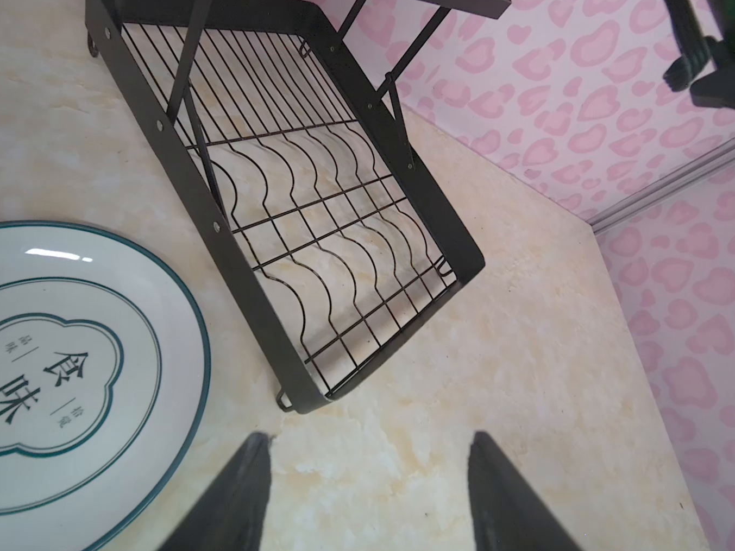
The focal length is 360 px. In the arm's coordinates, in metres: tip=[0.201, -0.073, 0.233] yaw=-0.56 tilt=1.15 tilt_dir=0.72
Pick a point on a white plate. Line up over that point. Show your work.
White plate: at (34, 350)
Where the gripper would land: (181, 492)
Error right in the picture ≈ -0.110 m
Error up in the picture ≈ 0.072 m
Picture right, in the arm's axes = (cos(yaw), sin(yaw)) = (cos(-0.56), sin(-0.56)) = (0.847, -0.531)
Picture up, in the arm's axes = (-sin(yaw), cos(yaw)) = (0.531, 0.847)
Move = error right × picture right + error up × picture up = -0.110 × (0.847, -0.531) + 0.072 × (0.531, 0.847) = (-0.055, 0.119) m
New position = tip + move = (0.201, -0.073) + (-0.055, 0.119) = (0.146, 0.046) m
Length of the move = √((-0.055)² + 0.119²) = 0.131 m
Lined up to begin with (within 0.02 m)? 0.131 ≥ 0.02, so no
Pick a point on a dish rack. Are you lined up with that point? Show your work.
Dish rack: at (338, 239)
Where the gripper would land: (181, 492)
Error right in the picture ≈ 0.107 m
Error up in the picture ≈ 0.232 m
Picture right, in the arm's axes = (cos(yaw), sin(yaw)) = (cos(-0.56), sin(-0.56)) = (0.847, -0.531)
Picture up, in the arm's axes = (-sin(yaw), cos(yaw)) = (0.531, 0.847)
Move = error right × picture right + error up × picture up = 0.107 × (0.847, -0.531) + 0.232 × (0.531, 0.847) = (0.214, 0.140) m
New position = tip + move = (0.201, -0.073) + (0.214, 0.140) = (0.415, 0.067) m
Length of the move = √(0.214² + 0.140²) = 0.256 m
Lined up (within 0.02 m)? 0.256 ≥ 0.02, so no
